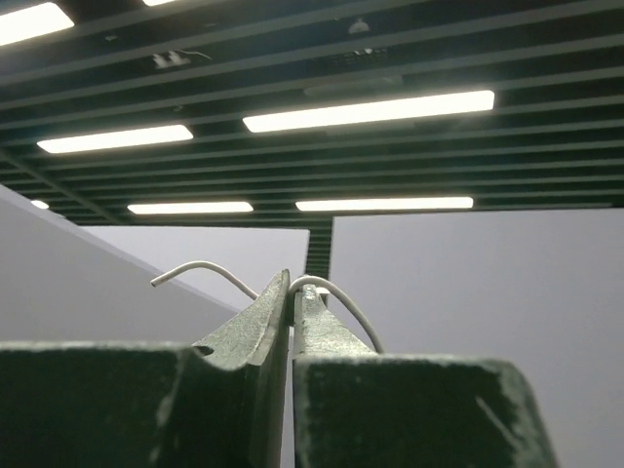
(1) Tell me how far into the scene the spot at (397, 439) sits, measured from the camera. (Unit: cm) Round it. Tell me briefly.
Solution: The spot at (397, 439) sits 3 centimeters from the camera.
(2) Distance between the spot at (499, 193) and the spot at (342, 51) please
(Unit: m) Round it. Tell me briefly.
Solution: The real-world distance between the spot at (499, 193) and the spot at (342, 51) is approximately 1.21 meters.
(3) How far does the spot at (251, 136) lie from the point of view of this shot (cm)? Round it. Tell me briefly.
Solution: From the lens, the spot at (251, 136) is about 198 centimeters away.
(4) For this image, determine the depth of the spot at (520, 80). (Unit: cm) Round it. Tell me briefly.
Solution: The range from the camera to the spot at (520, 80) is 143 centimeters.
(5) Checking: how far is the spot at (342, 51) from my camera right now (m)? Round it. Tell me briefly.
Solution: From the viewpoint of this photo, the spot at (342, 51) is 1.43 meters away.
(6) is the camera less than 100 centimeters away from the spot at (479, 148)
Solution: No.
